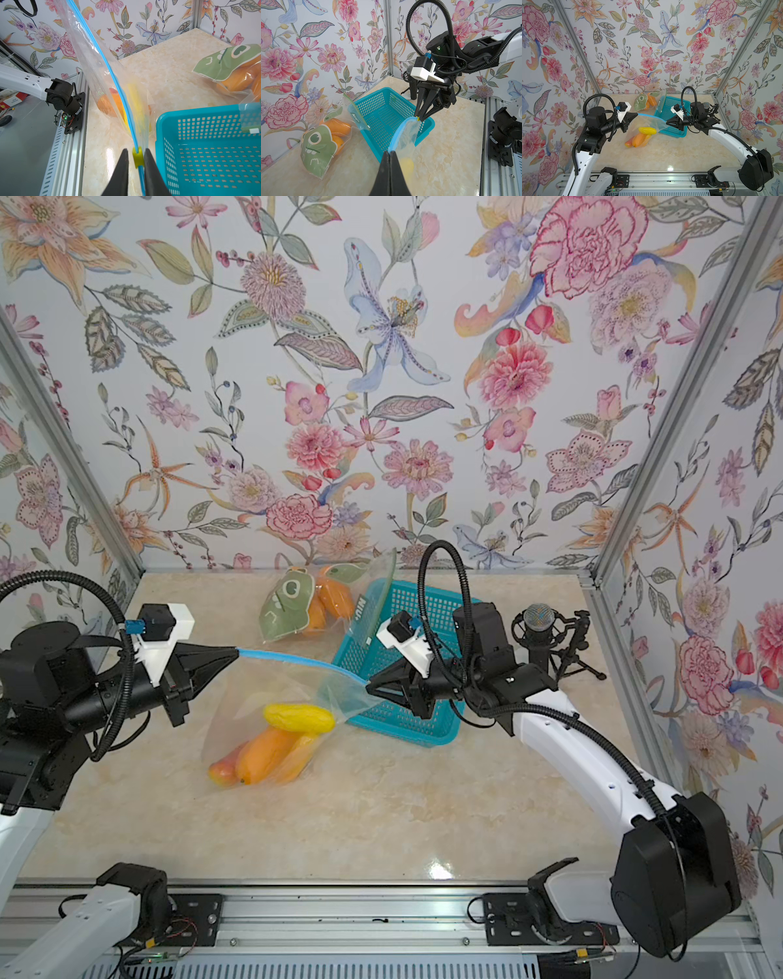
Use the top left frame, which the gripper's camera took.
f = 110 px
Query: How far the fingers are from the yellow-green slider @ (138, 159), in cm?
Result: 1.1 centimetres.
